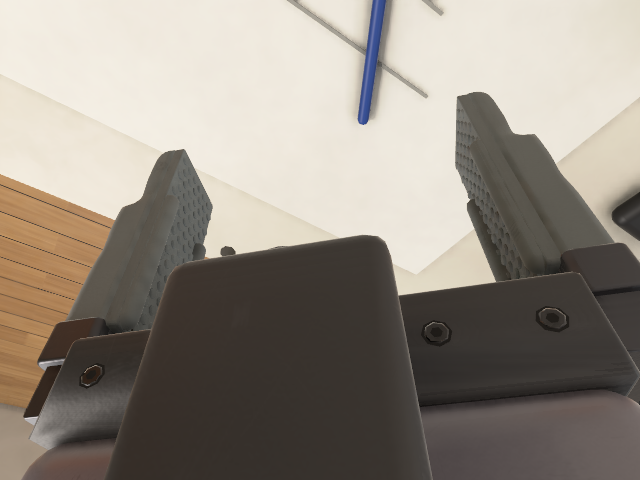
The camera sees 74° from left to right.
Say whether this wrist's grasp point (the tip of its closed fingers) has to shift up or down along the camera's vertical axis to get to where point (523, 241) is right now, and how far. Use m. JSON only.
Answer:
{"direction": "down", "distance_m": 0.031}

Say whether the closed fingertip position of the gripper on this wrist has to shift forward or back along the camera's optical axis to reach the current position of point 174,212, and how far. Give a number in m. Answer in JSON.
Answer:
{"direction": "back", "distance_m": 0.025}

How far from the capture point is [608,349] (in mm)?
61

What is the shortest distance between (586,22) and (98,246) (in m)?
1.631

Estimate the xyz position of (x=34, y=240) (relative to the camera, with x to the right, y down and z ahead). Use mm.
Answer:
(-1054, 2, 1562)

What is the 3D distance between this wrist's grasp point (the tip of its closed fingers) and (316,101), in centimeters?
27.0

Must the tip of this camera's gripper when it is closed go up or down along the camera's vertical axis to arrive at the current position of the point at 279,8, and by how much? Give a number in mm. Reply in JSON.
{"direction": "up", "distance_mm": 160}

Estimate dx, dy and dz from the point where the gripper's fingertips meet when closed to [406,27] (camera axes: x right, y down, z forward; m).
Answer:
(0.072, -0.149, 0.203)

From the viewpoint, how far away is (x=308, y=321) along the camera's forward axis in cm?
4.8

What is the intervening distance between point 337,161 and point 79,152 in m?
0.276

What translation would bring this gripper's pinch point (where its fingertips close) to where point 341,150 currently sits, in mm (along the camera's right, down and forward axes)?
(22, -63, 288)

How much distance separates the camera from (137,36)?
36.4cm

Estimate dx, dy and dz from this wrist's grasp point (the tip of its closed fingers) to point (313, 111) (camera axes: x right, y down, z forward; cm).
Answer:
(-0.7, -9.4, 25.7)

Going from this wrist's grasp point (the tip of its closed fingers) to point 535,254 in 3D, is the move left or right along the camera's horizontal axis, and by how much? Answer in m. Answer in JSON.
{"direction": "right", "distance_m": 0.044}

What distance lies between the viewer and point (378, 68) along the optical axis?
382mm

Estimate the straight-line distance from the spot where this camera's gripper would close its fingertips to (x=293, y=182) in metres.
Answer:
0.320

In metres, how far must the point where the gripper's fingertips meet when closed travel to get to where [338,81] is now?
0.263

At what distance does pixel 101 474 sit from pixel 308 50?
36.9 cm

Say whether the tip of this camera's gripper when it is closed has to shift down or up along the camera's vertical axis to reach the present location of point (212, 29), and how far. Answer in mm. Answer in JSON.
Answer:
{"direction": "up", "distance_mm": 148}

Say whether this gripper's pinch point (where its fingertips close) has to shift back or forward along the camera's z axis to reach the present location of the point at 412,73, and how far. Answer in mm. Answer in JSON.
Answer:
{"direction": "forward", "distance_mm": 230}
